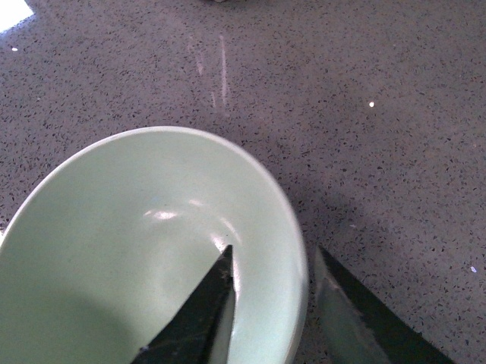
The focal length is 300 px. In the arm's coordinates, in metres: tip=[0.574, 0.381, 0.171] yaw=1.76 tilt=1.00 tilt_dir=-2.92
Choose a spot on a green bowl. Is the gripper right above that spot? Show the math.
Green bowl: at (107, 248)
Going straight down, the gripper lands at: (263, 294)
Gap right in the picture ~ -0.091 m
Gap up in the picture ~ 0.020 m
Picture right, in the arm's axes = (cos(yaw), sin(yaw)) = (cos(1.76), sin(1.76)) = (-0.188, 0.982)
Picture up, in the arm's axes = (-sin(yaw), cos(yaw)) = (-0.982, -0.188)
Move = gap right * picture right + gap up * picture up = -0.091 * (-0.188, 0.982) + 0.020 * (-0.982, -0.188) = (-0.003, -0.093) m
Goal = tip + move = (0.574, 0.381) + (-0.003, -0.093) = (0.571, 0.288) m
Length of the move = sqrt((-0.003)**2 + (-0.093)**2) = 0.093 m
Lined up (within 0.02 m)? 0.093 >= 0.02, so no
